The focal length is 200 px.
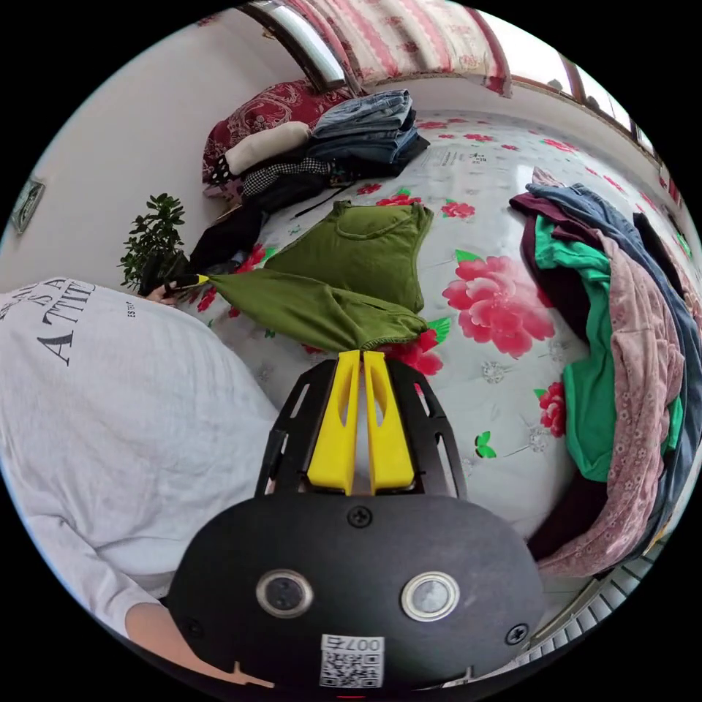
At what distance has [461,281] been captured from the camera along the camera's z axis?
354mm

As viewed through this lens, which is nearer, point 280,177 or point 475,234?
point 475,234

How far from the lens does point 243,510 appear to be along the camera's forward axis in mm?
43

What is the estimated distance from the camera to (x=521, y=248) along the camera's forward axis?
32.2cm

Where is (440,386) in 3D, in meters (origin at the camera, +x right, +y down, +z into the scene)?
(0.145, 0.047, 0.309)

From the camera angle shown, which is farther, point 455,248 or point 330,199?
point 330,199

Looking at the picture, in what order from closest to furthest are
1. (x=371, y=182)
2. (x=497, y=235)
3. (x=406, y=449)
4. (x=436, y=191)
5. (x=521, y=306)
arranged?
(x=406, y=449) → (x=521, y=306) → (x=497, y=235) → (x=436, y=191) → (x=371, y=182)

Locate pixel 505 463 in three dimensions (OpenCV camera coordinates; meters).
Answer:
(0.228, 0.156, 0.226)

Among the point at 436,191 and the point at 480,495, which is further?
the point at 436,191

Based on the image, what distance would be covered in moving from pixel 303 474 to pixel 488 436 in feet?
0.992

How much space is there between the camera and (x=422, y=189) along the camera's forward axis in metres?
0.504

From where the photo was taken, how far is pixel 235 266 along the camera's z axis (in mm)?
712

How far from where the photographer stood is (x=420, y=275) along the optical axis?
1.297 ft

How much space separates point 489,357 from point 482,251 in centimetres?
24.6

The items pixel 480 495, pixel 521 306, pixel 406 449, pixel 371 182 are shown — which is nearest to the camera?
pixel 406 449

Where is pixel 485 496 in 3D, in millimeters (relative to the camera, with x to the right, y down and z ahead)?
(198, 203, 220)

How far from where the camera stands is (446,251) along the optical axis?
39.2 cm

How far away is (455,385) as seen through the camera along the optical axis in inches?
11.80

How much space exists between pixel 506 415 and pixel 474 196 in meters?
0.593

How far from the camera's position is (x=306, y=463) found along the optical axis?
2.50 inches

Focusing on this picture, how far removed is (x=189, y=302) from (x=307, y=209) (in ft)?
2.438

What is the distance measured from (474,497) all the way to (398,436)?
286 millimetres

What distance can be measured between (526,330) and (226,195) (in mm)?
1769
